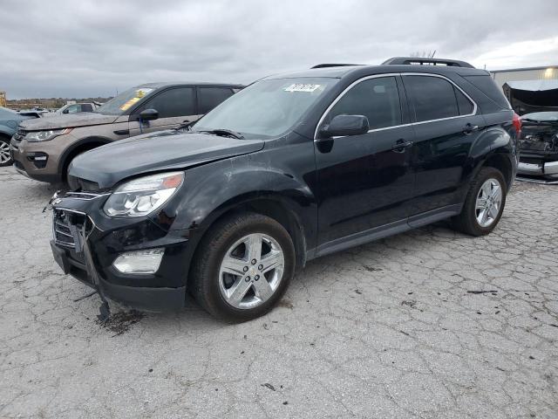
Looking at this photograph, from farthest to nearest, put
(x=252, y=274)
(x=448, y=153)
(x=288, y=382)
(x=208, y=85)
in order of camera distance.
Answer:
(x=208, y=85) > (x=448, y=153) > (x=252, y=274) > (x=288, y=382)

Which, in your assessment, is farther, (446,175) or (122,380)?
(446,175)

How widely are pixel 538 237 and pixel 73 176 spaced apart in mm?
4659

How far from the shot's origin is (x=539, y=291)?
341 cm

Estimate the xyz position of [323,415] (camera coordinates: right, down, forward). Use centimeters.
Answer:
(22, 103, 214)

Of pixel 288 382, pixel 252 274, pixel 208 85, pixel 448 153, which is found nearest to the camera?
pixel 288 382

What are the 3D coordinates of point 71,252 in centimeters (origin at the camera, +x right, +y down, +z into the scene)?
(-138, 29, 282)

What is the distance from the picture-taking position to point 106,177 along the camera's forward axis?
8.77 feet

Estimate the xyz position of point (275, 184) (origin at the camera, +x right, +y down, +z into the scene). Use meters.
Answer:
(-0.03, -0.17, 2.92)

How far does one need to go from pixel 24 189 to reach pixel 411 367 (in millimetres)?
7276

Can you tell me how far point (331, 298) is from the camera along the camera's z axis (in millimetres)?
3342

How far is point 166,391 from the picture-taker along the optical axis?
7.65ft

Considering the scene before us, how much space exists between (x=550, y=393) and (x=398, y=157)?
6.66 feet

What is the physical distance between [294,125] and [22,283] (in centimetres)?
272

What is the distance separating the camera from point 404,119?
3777 mm

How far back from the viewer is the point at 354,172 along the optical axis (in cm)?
337

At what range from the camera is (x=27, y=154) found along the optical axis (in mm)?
6219

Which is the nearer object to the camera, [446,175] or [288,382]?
[288,382]

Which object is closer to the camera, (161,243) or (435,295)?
(161,243)

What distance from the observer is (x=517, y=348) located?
2.66m

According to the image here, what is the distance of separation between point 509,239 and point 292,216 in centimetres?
288

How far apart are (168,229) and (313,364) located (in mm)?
1183

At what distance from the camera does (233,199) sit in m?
2.72
